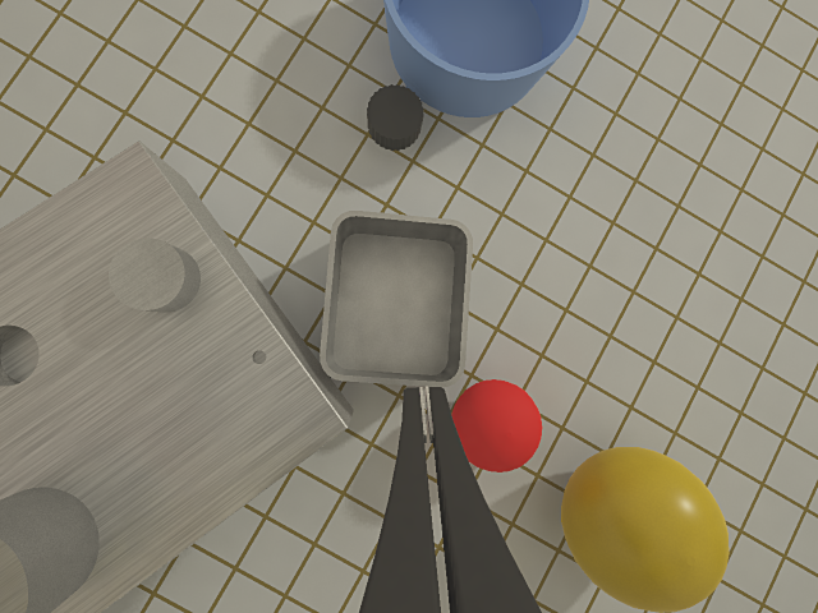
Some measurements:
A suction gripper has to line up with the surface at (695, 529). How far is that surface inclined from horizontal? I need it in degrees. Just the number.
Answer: 22
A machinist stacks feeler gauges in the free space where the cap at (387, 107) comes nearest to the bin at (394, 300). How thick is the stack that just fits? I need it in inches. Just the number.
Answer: 2
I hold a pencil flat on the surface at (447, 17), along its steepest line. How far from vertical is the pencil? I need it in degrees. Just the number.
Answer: 90
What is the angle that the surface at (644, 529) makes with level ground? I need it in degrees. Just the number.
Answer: 34
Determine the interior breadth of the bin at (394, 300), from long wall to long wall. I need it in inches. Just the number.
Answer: 2
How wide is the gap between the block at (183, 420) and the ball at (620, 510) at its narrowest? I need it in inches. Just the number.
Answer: 4
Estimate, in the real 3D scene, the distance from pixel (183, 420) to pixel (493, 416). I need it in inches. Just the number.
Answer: 5
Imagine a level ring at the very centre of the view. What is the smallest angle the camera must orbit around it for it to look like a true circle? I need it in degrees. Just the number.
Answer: 6
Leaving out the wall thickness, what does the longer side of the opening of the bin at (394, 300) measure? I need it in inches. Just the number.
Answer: 3
